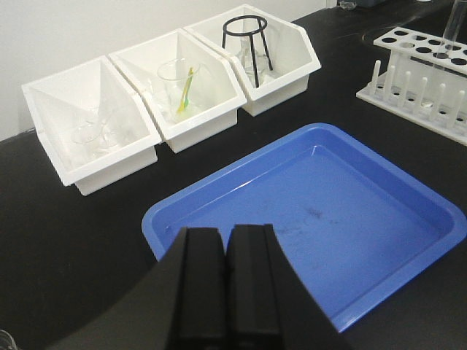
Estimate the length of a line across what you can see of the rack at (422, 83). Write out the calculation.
Actual size ≈ 14.2 cm
Endpoints: (411, 120), (438, 37)
Apparent size = √((438 − 411)² + (120 − 37)²) = 87 px
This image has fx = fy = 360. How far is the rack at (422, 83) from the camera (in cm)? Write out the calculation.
Distance = focal length × actual size / apparent size = 360 × 14.2 / 87 = 58.8 cm
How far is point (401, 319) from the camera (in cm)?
37.6
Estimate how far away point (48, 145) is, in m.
0.511
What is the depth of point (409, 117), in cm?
59.6
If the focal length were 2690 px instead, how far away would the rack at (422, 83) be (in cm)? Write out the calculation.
Distance = focal length × actual size / apparent size = 2690 × 14.2 / 87 = 439.1 cm
